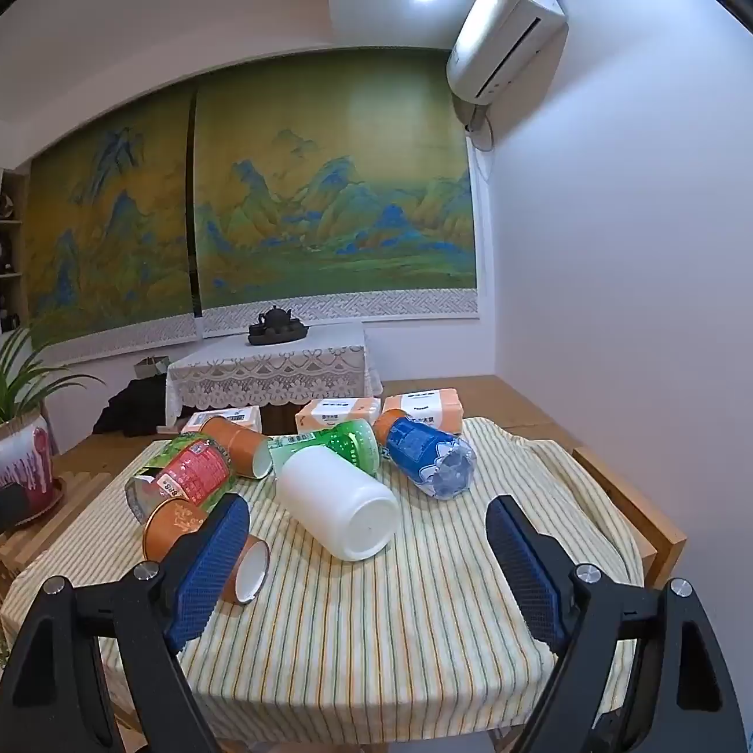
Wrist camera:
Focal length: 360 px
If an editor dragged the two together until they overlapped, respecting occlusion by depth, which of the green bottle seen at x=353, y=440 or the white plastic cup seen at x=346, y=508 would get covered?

The green bottle

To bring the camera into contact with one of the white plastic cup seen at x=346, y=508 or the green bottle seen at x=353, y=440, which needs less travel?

The white plastic cup

